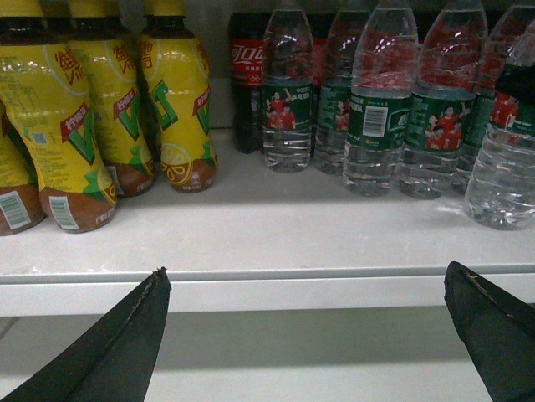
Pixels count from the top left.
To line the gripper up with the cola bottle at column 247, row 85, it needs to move 4.3 cm left.
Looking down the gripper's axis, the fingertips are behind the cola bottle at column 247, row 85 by 39.9 cm.
